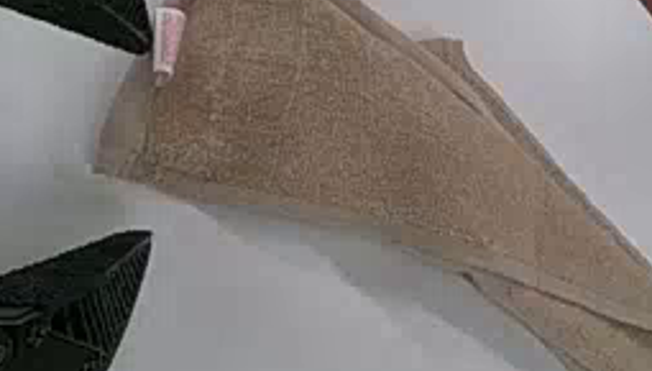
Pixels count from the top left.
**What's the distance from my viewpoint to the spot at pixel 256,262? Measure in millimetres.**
240 millimetres

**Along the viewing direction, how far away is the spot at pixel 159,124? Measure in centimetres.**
23.0 centimetres

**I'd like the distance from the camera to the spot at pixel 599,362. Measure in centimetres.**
30.9 centimetres

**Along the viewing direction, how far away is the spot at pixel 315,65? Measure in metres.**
0.255 metres

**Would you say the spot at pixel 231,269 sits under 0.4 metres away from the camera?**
Yep

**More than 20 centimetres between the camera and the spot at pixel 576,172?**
Yep

